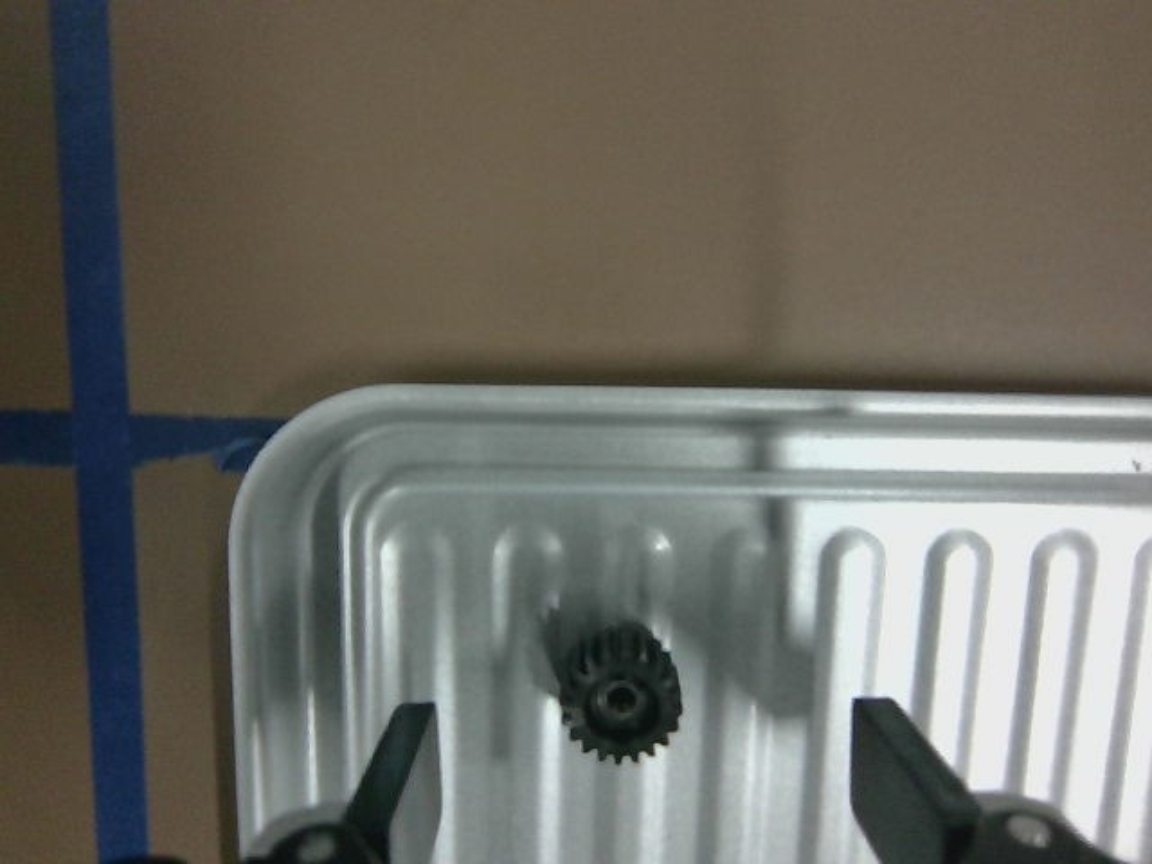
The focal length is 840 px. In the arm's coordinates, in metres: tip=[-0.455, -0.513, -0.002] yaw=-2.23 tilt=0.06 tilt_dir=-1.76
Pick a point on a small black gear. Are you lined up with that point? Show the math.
Small black gear: pixel (621, 702)
Where the gripper would land: (642, 735)
Error right in the image: about -0.004 m
Error up in the image: about 0.012 m
Image right, in the arm's axes = (cos(yaw), sin(yaw)) = (cos(-2.23), sin(-2.23)) = (-0.612, -0.790)
Image up, in the arm's axes = (-sin(yaw), cos(yaw)) = (0.790, -0.612)
Move = error right * image right + error up * image up = -0.004 * (-0.612, -0.790) + 0.012 * (0.790, -0.612) = (0.012, -0.004) m
Goal = tip + move = (-0.455, -0.513) + (0.012, -0.004) = (-0.443, -0.517) m
Distance to move = sqrt(0.012^2 + (-0.004)^2) = 0.013 m
Lined up (within 0.02 m)? 0.013 < 0.02, so yes
